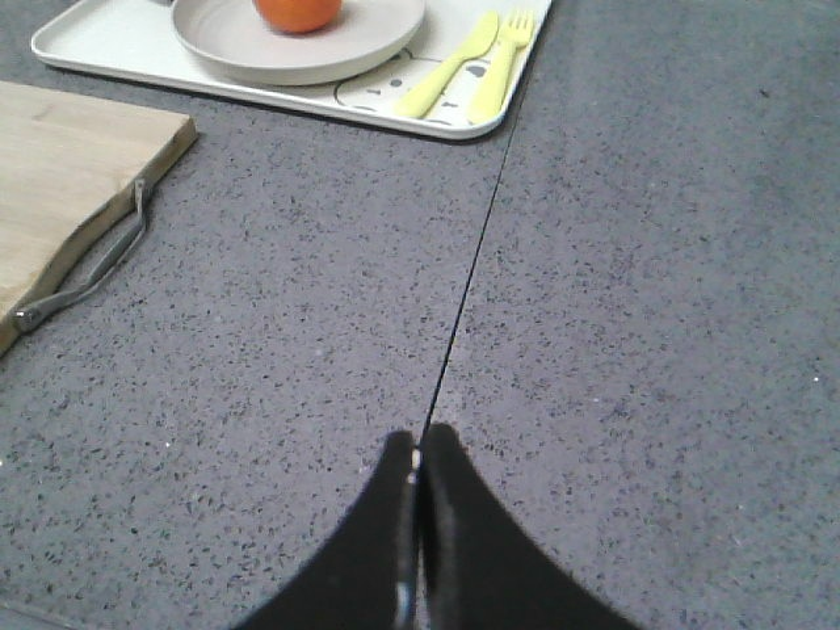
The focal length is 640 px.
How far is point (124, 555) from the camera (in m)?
0.260
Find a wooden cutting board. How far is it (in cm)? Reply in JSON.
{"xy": [74, 151], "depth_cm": 40.6}
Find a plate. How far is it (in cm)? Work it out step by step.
Position in the image: (226, 33)
Edges: (181, 42), (406, 42)
Span in the image = 406 - 181 = 225 px
Actual span ≈ 17.0 cm
Distance from the camera = focal length · actual span / span in the image = 640 · 17.0 / 225 = 48.4 cm
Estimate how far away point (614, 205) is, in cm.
39.5
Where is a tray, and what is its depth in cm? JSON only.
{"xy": [112, 38], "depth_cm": 52.5}
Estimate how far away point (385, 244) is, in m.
0.373
